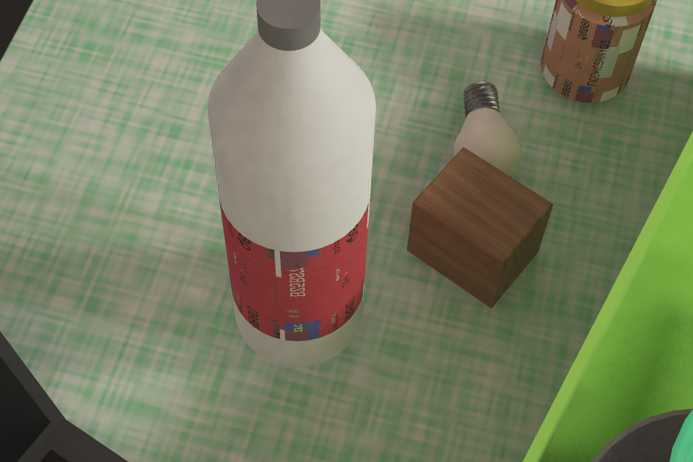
How far apart, point to point, are the block at (477, 226) and the bottle at (294, 185)? Tell me briefly. Answer: roughly 20.8 cm
Assess if the point at (352, 139) is at a larger distance from the camera than the bulb at (487, 129). Write 1 for yes and 0 for no. Answer: 0
Depth of the bottle at (294, 185) from the viewer? Tell me briefly. Answer: Estimated at 60.9 cm.
